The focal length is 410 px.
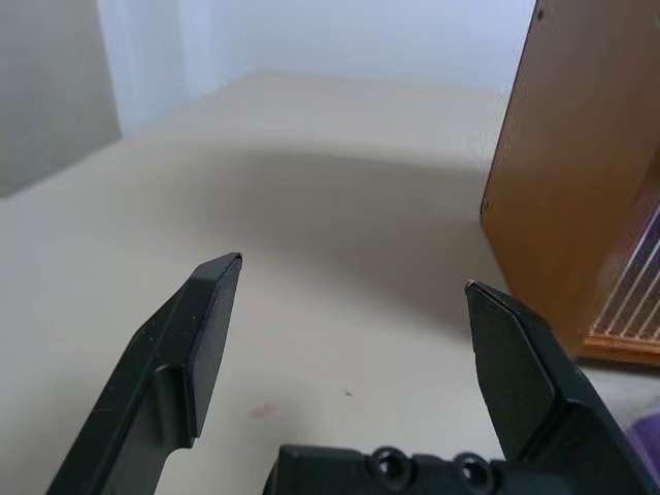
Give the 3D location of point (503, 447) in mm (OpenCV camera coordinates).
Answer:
(36, 41, 83)

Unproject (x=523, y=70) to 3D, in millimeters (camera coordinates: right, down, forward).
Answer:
(121, -111, 250)

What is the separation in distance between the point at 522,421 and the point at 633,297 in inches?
5.17

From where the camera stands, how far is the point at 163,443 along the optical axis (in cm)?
7.2

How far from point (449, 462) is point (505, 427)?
0.090 ft

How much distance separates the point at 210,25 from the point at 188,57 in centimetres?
7.1

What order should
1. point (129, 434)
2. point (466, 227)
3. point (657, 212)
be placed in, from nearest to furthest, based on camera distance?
point (129, 434) → point (657, 212) → point (466, 227)

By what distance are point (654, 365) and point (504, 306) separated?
161 mm

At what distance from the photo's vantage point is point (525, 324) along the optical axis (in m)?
0.08

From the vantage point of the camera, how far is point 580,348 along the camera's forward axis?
0.18 metres

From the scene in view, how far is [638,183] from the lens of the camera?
14.0cm

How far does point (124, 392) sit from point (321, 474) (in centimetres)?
3.3

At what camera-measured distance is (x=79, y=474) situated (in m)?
0.05

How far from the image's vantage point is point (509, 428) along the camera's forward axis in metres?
0.08

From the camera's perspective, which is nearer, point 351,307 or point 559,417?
point 559,417

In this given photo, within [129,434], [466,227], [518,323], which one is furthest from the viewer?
[466,227]

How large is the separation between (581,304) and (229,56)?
750 millimetres

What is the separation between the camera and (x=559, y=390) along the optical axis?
6.9 centimetres

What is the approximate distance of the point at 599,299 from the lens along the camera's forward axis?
16.8 centimetres

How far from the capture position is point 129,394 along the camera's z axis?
0.06m

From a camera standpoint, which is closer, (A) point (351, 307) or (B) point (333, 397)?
(B) point (333, 397)

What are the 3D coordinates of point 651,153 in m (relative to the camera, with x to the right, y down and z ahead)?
(0.108, -0.032, 0.134)

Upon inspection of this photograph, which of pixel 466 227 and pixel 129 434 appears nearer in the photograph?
pixel 129 434
